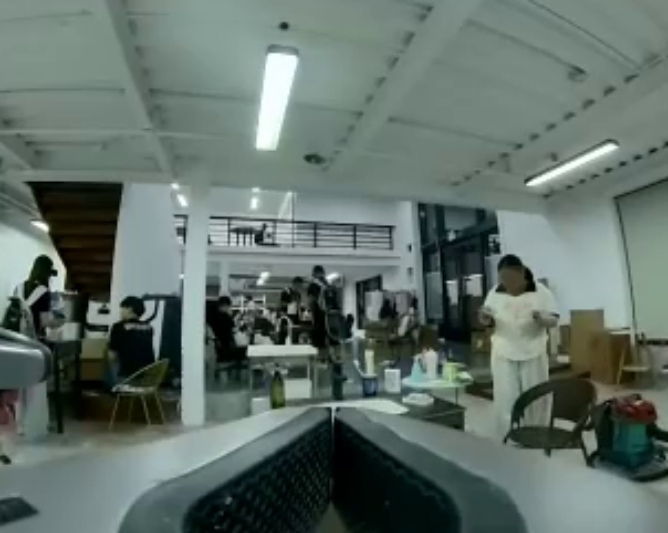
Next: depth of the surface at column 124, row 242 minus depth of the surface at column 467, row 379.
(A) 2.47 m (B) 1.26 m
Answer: (B) 1.26 m
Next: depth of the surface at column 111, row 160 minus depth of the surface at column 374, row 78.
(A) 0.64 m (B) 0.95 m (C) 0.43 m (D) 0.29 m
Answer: (B) 0.95 m
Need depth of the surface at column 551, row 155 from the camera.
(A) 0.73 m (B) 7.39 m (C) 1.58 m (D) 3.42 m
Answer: (D) 3.42 m
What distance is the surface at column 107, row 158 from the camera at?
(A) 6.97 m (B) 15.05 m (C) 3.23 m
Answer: (C) 3.23 m
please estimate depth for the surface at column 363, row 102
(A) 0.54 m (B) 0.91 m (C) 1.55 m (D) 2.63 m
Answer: (D) 2.63 m
